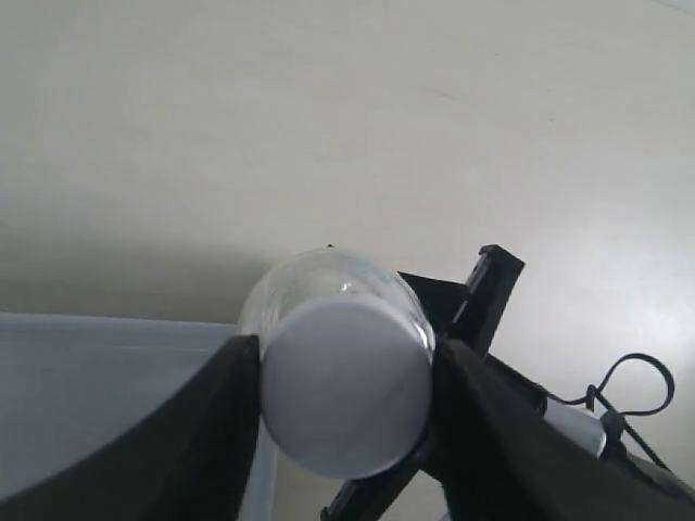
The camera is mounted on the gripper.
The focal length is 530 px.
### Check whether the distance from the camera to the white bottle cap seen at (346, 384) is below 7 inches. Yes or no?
yes

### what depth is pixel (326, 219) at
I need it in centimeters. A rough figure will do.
Its depth is about 35 centimeters.

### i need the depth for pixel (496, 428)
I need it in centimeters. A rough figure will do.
Maybe 8 centimeters.

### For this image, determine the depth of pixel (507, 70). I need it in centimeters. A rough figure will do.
Estimated at 41 centimeters.

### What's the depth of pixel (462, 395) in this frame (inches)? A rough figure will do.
It's roughly 4 inches from the lens.

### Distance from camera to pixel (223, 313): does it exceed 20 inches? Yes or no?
no

